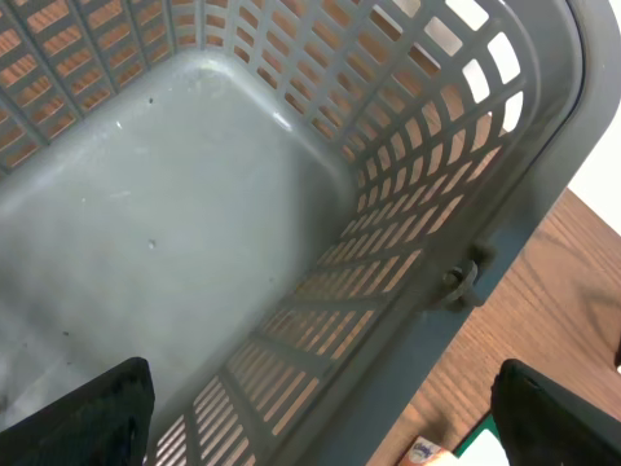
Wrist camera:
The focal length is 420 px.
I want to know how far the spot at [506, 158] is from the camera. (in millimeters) 168
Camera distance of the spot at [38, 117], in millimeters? 317
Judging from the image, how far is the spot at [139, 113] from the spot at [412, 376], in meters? 0.353
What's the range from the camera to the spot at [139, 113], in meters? 0.384
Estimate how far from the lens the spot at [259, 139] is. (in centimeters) 40.9
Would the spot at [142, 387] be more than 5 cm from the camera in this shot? Yep
